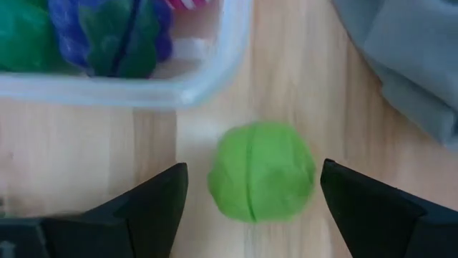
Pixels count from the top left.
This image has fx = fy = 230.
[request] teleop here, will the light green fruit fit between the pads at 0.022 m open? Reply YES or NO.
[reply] NO.
